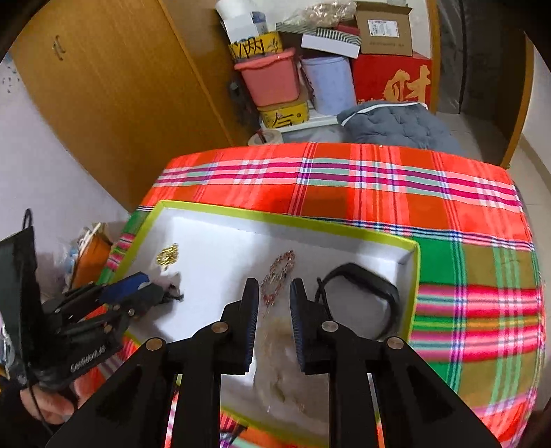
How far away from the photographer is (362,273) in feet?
0.470

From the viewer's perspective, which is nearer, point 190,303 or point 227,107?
point 190,303

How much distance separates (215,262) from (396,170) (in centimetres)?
22.0

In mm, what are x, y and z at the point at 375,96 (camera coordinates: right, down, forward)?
(442, -570, 757)

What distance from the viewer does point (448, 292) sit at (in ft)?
0.421

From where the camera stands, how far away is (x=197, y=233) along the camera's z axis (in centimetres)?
23.4

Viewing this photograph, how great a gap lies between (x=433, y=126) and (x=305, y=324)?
772mm

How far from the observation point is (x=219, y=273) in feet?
0.644

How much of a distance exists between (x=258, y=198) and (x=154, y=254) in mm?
147

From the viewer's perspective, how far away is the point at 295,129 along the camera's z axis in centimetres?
81.2

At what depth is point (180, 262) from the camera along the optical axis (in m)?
0.217

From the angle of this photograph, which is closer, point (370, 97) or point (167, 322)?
point (167, 322)

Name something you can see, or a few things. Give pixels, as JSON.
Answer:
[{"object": "clear clip", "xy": [279, 361]}]

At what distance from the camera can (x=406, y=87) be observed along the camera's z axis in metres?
0.686

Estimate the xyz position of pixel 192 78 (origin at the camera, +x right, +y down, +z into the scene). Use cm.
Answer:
(-22.7, -40.6, 46.7)

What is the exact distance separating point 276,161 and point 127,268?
22.9 centimetres

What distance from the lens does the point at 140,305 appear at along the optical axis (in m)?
0.145

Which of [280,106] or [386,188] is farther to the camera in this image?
[280,106]
